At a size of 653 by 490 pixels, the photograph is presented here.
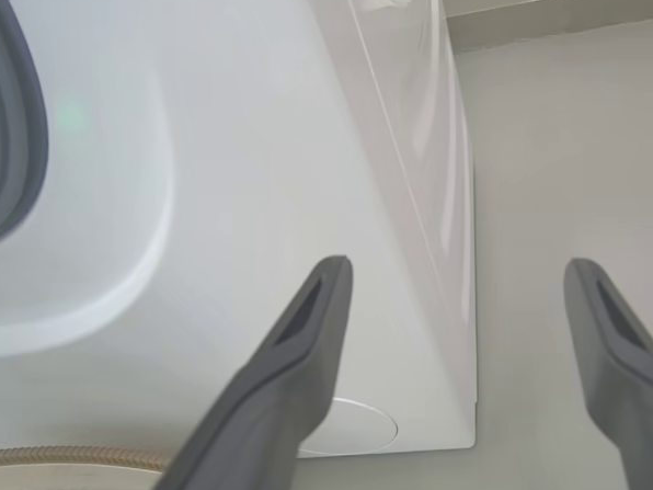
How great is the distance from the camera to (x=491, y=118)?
2.483ft

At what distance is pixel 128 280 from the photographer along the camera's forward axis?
0.341 metres

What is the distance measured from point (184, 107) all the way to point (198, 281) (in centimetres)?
11.4

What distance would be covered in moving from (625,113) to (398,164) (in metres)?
0.563

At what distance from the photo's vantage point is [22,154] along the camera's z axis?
0.935ft

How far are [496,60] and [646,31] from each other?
10.05 inches

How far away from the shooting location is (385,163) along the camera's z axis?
0.806 feet

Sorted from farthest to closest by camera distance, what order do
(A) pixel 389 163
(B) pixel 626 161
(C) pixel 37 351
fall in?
(B) pixel 626 161, (C) pixel 37 351, (A) pixel 389 163

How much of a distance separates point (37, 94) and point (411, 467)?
0.380 m

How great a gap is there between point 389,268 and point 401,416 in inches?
6.59

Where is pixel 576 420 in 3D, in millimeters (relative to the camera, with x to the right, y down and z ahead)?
(206, 148, 429)

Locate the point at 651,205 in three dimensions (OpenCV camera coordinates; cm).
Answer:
(36.4, -4.1, 54.7)

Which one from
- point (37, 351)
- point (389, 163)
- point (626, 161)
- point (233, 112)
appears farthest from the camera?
point (626, 161)

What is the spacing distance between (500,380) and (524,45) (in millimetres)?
619

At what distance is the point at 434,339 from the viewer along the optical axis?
32.2cm

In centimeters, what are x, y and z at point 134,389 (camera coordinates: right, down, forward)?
(-13.1, 10.0, 41.9)

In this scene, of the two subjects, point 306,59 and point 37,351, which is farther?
point 37,351

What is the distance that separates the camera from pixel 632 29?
0.784 meters

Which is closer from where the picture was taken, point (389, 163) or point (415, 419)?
point (389, 163)

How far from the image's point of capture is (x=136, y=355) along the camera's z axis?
0.381 m

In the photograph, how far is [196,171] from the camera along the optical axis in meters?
0.248

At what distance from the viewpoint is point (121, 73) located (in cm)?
23.6

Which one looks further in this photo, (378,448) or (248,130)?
(378,448)
